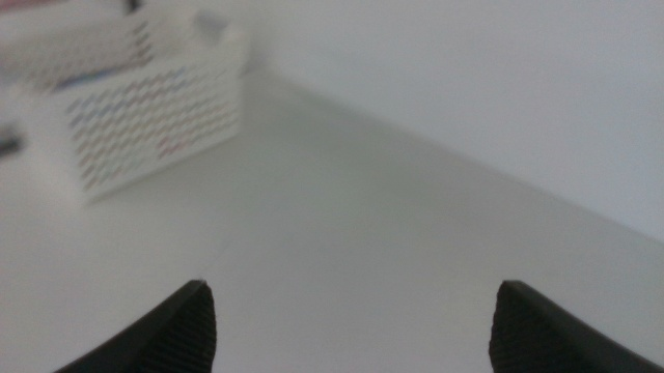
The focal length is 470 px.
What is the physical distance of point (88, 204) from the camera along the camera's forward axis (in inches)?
22.36

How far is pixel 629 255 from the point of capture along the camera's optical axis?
517 millimetres

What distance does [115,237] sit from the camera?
52.5cm

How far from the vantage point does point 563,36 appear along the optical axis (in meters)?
0.532

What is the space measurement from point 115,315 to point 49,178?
24.0 cm

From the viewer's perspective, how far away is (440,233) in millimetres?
539

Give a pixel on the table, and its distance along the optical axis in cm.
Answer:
(342, 228), 54.3 cm

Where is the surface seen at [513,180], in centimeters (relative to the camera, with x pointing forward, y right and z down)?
(62.9, 24.2, -0.6)

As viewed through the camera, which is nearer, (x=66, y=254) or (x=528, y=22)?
(x=66, y=254)

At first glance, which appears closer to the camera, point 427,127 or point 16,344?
point 16,344

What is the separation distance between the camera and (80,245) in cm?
51.3

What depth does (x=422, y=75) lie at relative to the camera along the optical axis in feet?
2.237

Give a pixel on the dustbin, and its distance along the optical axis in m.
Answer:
(136, 108), 0.553 m

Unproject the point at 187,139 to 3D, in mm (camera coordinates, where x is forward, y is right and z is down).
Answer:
(640, -196, -63)

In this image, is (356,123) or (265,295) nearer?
(265,295)

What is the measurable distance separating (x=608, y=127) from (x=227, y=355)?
1.569 ft

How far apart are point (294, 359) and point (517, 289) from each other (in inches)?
13.08

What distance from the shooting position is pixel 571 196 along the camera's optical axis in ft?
1.953

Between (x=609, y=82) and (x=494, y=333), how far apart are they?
19.87 inches
